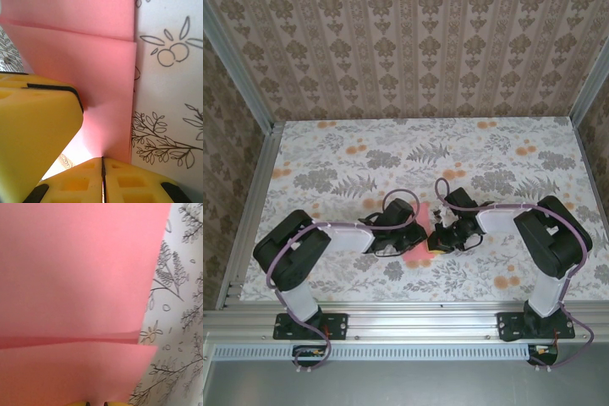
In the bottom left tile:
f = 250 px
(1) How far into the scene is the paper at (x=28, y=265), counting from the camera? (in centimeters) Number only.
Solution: 6.3
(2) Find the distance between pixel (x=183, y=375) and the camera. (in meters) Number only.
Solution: 0.150
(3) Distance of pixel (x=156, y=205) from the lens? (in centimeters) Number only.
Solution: 9.5
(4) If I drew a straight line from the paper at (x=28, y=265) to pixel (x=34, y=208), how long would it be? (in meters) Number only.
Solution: 0.014
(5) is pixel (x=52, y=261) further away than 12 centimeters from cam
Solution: No
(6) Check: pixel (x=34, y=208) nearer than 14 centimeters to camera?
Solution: Yes
